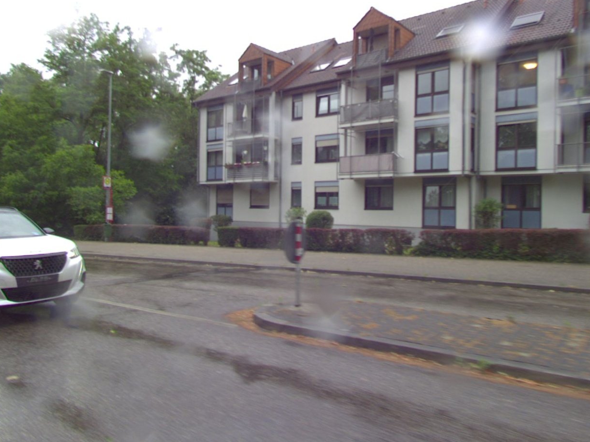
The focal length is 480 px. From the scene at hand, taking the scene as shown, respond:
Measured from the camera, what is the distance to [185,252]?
17.9m

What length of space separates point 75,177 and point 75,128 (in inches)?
355

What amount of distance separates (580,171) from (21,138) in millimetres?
31729

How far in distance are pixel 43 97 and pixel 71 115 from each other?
6.82 ft

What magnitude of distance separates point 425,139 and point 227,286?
1186 centimetres

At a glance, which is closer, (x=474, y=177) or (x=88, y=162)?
(x=474, y=177)

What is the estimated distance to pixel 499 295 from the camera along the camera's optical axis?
14613mm

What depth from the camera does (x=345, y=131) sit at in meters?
26.2

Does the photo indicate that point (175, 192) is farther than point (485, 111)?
Yes

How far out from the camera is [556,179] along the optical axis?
2164 cm

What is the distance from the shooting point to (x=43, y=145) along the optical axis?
30.0 metres

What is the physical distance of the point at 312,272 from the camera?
12527 millimetres

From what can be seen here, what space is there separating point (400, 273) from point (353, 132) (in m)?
16.4

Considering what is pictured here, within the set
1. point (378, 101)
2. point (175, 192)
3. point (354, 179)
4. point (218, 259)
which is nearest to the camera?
point (218, 259)

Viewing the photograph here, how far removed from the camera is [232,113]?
1245 inches

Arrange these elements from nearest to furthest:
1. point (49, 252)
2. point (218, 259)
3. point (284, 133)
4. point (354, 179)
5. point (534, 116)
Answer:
point (49, 252), point (218, 259), point (534, 116), point (354, 179), point (284, 133)

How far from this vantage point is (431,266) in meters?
12.5

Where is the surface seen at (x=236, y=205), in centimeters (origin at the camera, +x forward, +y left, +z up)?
(3283, 405, 102)

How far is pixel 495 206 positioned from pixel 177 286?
14.9 metres

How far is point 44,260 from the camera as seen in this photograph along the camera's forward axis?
6.67 meters

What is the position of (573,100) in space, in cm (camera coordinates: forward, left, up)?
(1987, -1139, 482)

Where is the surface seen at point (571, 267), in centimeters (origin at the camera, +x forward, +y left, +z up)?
(1204, -678, -110)

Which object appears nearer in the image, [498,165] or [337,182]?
[498,165]
